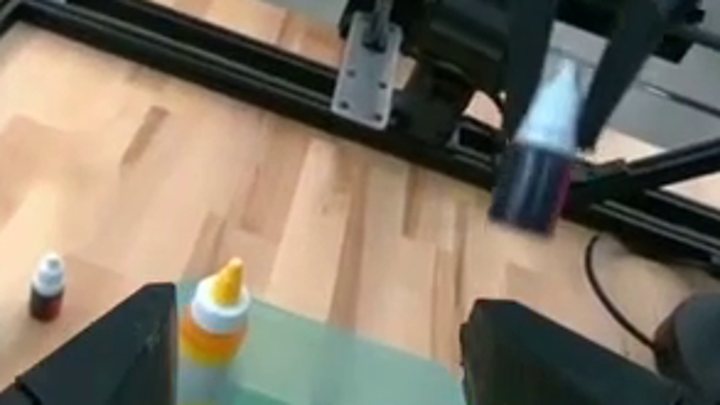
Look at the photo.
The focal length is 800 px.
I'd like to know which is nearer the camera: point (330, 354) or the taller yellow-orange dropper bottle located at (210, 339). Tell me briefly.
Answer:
The taller yellow-orange dropper bottle located at (210, 339).
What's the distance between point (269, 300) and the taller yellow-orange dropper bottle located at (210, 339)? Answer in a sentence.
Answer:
It comes to 14 centimeters.
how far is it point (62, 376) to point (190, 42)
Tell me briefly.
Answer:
Roughly 67 centimeters.
